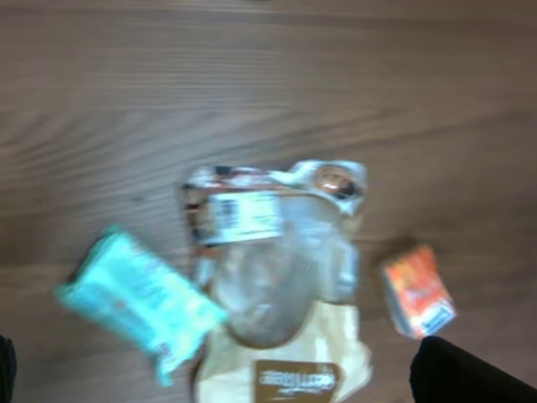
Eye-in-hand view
How far do I need to slide sideways to line up with the green packet? (in cm) Use a full sentence. -> The lateral offset of the green packet from the gripper fingertips is 6.2 centimetres left.
What depth would a depth sensor at the camera report for the green packet? (in cm) Use a full sentence. -> The depth of the green packet is 32.5 centimetres.
